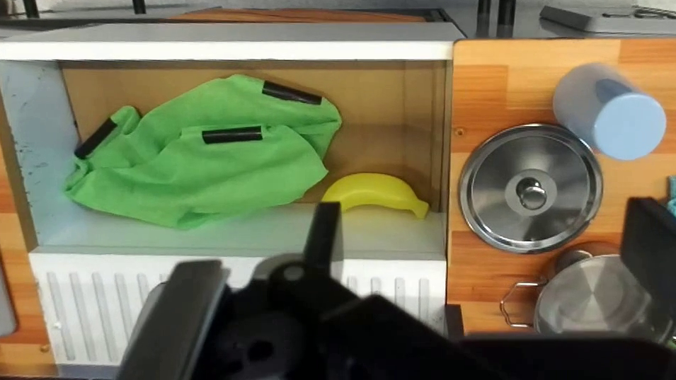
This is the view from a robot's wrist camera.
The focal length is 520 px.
Query: Determine whether the green cloth at (206, 174) is narrower than 20 centimeters. (Y/N)
Result: Y
Query: Find a pot and give the pixel.
Result: (592, 291)
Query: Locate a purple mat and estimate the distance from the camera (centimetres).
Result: This photo doesn't show any purple mat.
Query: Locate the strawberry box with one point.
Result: This photo doesn't show any strawberry box.
